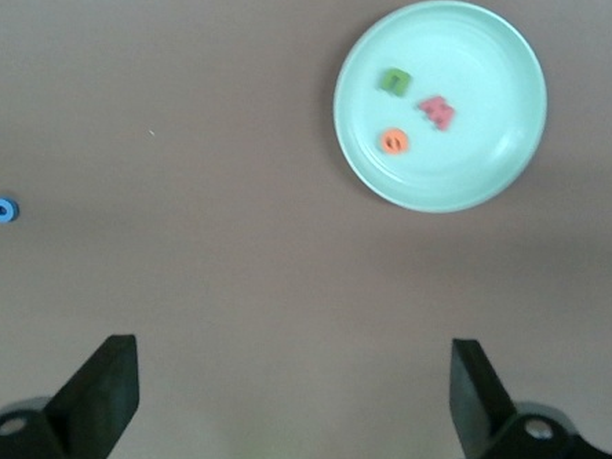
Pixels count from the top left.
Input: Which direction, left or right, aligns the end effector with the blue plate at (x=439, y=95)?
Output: right
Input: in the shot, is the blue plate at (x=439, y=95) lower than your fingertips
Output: no
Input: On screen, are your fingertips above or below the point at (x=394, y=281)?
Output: below
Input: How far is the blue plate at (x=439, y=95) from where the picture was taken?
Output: 51.5 centimetres
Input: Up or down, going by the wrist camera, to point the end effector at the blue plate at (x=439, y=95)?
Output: up
